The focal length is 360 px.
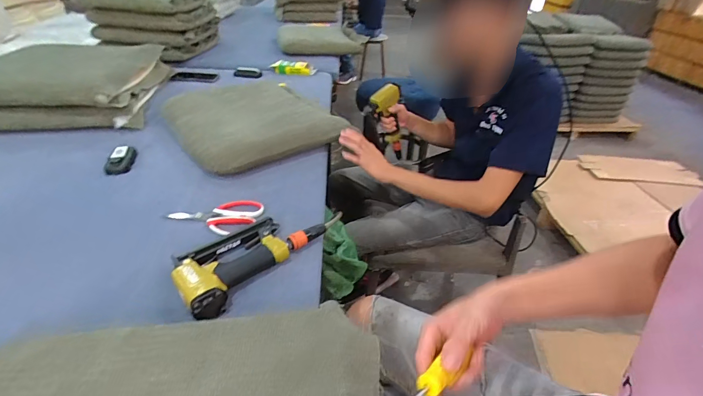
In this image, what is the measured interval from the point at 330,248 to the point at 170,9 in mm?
1146

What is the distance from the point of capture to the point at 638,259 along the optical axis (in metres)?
0.429

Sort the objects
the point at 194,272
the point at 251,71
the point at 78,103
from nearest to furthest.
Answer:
the point at 194,272
the point at 78,103
the point at 251,71

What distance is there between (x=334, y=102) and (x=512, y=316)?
2456 mm

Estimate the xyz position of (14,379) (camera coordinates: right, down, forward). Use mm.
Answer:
(-342, 185, 364)

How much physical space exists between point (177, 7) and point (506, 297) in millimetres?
1611

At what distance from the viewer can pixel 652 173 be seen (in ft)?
6.827

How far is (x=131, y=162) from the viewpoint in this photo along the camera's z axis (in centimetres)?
84.1

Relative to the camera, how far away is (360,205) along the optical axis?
1346 millimetres

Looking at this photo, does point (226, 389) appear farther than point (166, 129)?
No

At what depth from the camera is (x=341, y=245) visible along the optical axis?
0.854 metres

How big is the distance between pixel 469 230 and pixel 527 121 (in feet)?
1.181

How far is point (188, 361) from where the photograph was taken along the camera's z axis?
40.1 centimetres

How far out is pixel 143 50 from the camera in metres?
1.157

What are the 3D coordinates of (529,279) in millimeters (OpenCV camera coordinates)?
(227, 103, 456)

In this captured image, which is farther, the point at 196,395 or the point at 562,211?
the point at 562,211

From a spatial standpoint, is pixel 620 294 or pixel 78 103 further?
pixel 78 103

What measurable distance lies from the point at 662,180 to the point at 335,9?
2.202m

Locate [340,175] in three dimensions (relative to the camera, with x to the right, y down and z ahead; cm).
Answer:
(-3.9, -8.1, 128.4)

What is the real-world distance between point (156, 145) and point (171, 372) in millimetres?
671

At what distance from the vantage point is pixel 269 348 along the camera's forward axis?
0.415m

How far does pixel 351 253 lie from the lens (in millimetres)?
866

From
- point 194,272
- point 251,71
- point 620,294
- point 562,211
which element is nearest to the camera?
point 620,294
